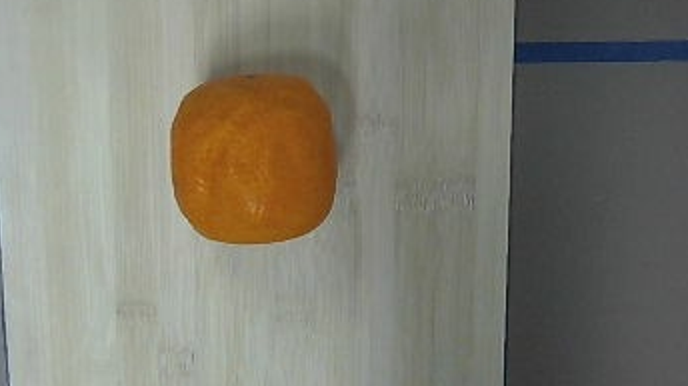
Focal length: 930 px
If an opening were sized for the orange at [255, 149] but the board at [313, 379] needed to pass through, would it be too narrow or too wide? too narrow
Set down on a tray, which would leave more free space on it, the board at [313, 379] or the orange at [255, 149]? the orange
